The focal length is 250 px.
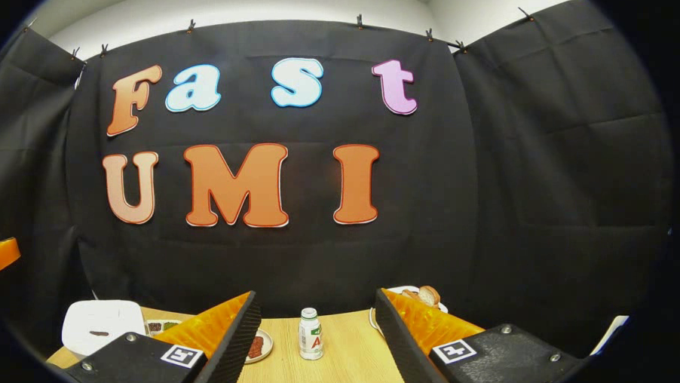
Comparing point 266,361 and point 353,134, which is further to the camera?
point 353,134

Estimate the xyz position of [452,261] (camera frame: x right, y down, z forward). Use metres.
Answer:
(0.537, 0.372, 1.009)

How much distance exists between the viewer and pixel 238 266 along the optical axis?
2.581 ft

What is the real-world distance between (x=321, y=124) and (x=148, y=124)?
0.701 meters

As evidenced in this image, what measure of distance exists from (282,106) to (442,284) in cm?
111.9

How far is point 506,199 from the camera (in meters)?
0.856

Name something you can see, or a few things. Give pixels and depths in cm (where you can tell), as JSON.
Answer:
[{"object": "little plate", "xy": [258, 346], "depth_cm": 53.3}, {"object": "small white bottle", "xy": [309, 334], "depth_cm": 48.4}, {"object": "cooker", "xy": [102, 325]}]

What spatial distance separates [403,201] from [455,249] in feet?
1.290

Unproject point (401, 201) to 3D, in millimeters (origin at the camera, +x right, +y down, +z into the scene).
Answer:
(247, 46, 946)

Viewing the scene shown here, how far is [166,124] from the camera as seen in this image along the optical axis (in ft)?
2.345

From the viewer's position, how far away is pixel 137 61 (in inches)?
25.73

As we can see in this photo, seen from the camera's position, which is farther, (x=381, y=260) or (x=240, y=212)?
(x=381, y=260)

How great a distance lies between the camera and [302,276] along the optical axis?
848mm

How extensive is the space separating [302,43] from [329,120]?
1.413 ft

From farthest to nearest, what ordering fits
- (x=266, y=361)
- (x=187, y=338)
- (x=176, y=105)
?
(x=176, y=105) → (x=266, y=361) → (x=187, y=338)

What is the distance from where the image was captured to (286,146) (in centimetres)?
82.8

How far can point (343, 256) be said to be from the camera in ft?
2.912

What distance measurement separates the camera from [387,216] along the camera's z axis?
931 mm
